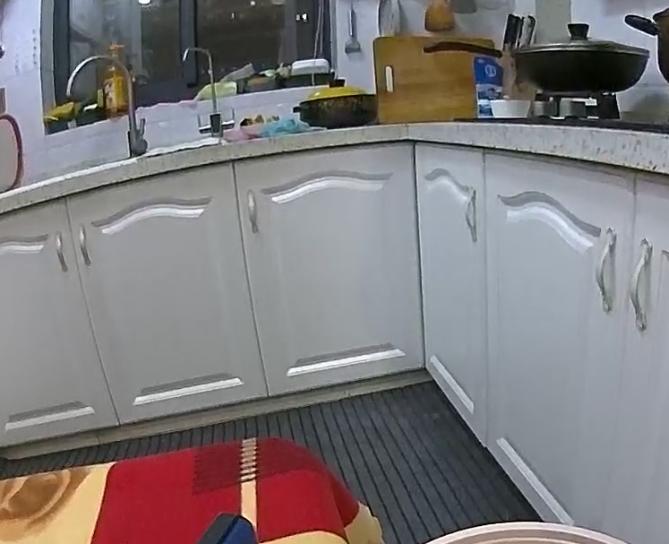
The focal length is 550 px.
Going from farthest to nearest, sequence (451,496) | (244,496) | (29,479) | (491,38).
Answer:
(491,38) → (451,496) → (29,479) → (244,496)

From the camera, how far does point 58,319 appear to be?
1.408m

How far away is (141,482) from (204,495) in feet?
0.226

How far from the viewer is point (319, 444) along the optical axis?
138.6 cm

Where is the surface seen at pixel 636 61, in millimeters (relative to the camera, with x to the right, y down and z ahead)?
(620, -492, 1024)

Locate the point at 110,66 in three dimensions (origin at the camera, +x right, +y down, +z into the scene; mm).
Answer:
(-831, -752, 1794)

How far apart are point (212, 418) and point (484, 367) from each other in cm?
82.7

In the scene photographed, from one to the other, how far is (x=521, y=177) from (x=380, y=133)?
62.3cm

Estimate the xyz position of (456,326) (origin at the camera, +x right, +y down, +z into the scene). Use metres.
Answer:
(0.285, 0.128, 1.275)

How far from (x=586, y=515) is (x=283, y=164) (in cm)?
107.6

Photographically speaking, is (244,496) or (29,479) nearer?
(244,496)

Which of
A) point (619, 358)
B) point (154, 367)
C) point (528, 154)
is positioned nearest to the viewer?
point (619, 358)

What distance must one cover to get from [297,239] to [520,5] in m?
1.034

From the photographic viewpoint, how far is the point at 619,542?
1.190 ft

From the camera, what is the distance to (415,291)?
154.7 cm

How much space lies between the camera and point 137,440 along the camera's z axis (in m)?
1.509

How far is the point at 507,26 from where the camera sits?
1500 millimetres

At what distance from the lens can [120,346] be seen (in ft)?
4.781

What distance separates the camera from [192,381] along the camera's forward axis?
59.79 inches

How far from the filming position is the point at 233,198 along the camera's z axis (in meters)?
1.412

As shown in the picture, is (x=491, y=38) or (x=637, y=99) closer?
(x=637, y=99)

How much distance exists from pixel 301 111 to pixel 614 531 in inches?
57.89

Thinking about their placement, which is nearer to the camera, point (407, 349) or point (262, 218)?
point (262, 218)
